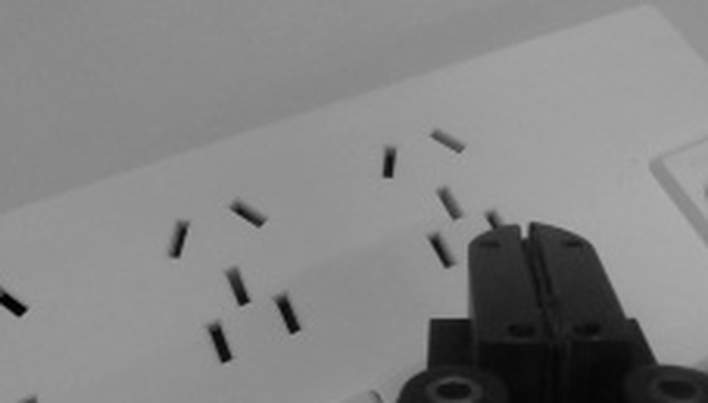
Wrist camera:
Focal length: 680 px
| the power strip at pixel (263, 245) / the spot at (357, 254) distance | 1.8 centimeters |
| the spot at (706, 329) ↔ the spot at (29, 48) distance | 18.5 centimeters |
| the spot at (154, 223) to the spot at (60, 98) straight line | 7.0 centimeters |
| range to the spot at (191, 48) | 19.8 centimeters |
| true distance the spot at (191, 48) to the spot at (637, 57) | 11.9 centimeters |
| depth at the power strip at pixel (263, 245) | 13.4 centimeters |
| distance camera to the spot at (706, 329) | 11.9 centimeters |
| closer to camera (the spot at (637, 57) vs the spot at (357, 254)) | The spot at (357, 254) |
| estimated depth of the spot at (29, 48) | 20.0 centimeters |
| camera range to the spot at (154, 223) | 13.8 centimeters |
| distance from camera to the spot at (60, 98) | 18.9 centimeters |
